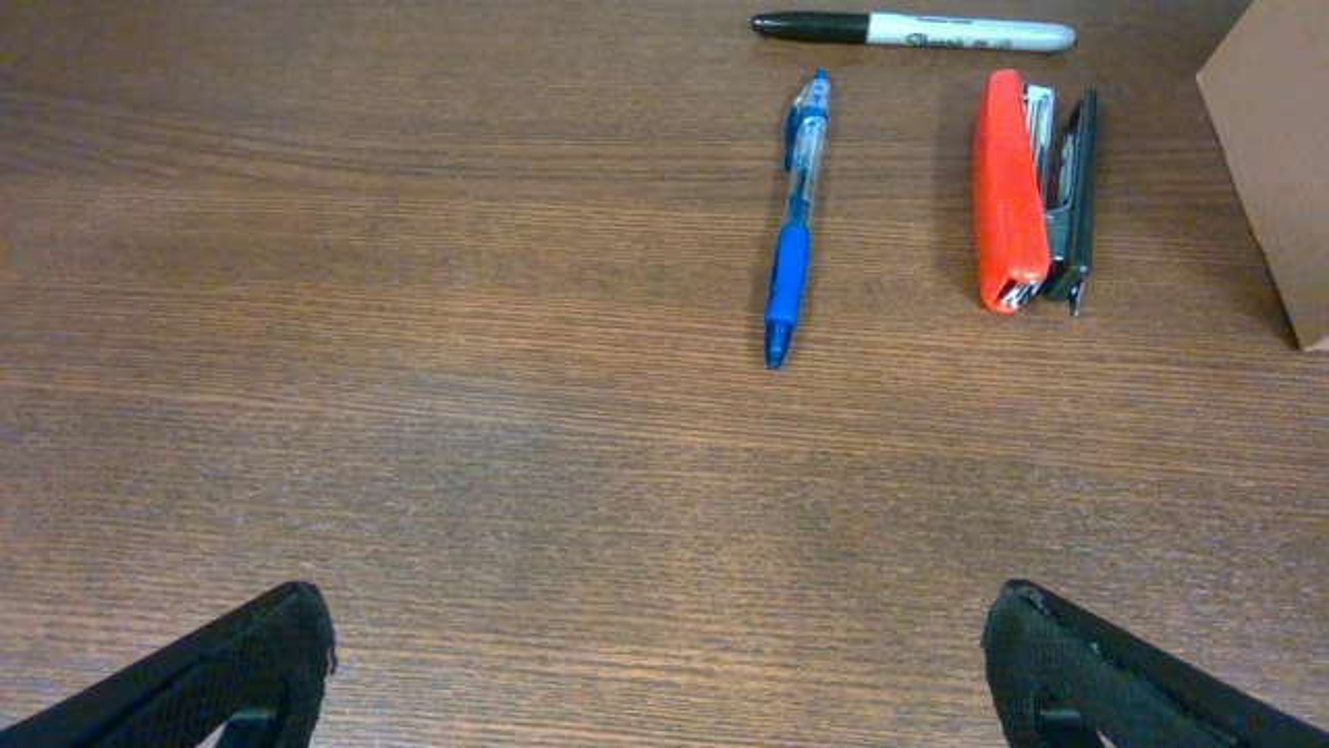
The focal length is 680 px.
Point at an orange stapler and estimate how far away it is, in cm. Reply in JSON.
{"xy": [1031, 210], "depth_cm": 22.6}
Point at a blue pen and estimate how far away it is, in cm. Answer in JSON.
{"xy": [804, 125], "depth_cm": 26.8}
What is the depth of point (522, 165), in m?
0.278
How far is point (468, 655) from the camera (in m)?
0.192
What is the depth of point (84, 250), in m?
0.270
